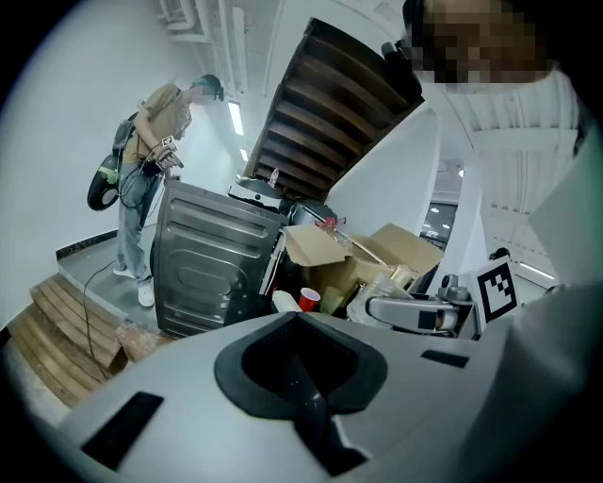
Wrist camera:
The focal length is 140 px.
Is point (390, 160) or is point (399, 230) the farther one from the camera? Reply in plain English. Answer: Between point (390, 160) and point (399, 230), the object deeper in the scene is point (390, 160).
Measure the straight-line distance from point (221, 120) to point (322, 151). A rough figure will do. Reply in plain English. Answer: Measured point to point, point (221, 120) and point (322, 151) are 284 cm apart.
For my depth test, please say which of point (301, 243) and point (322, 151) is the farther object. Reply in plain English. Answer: Of point (301, 243) and point (322, 151), the more remote from the camera is point (322, 151).
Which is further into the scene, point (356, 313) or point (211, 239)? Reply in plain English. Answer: Out of point (356, 313) and point (211, 239), the one further from the camera is point (211, 239).
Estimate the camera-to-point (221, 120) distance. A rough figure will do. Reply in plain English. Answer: Point (221, 120) appears at a camera distance of 251 cm.
